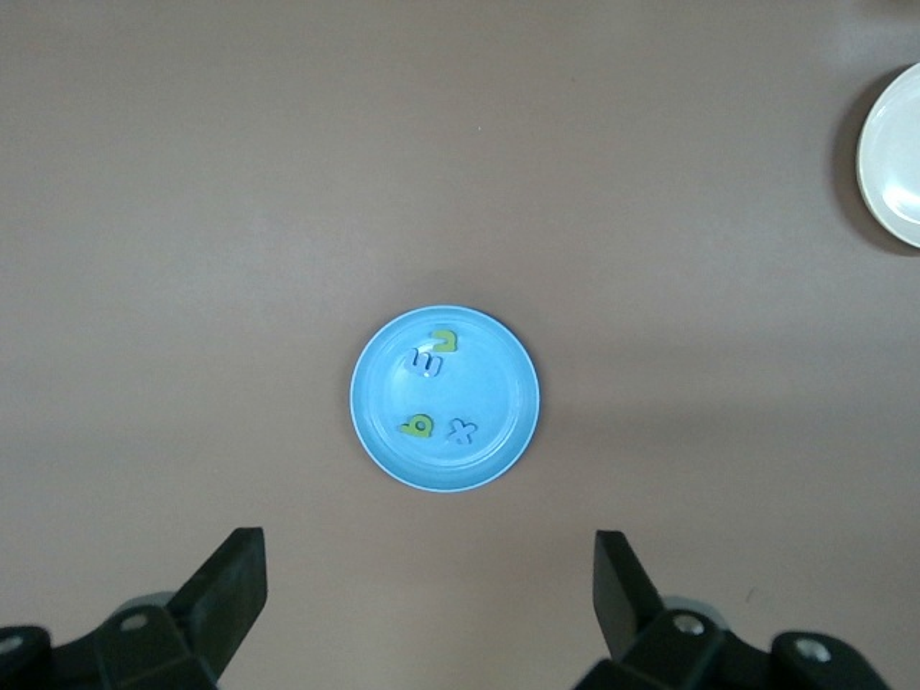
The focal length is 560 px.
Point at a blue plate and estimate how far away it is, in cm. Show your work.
Pixel: (446, 391)
Edges: (351, 398), (538, 398)
Size in the image = 538 − 351 = 187 px
Actual size ≈ 19.9 cm
Distance = focal length × actual size / size in the image = 560 × 19.9 / 187 = 59.6 cm
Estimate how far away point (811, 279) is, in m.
0.600
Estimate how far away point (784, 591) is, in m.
0.631
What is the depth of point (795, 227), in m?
0.596
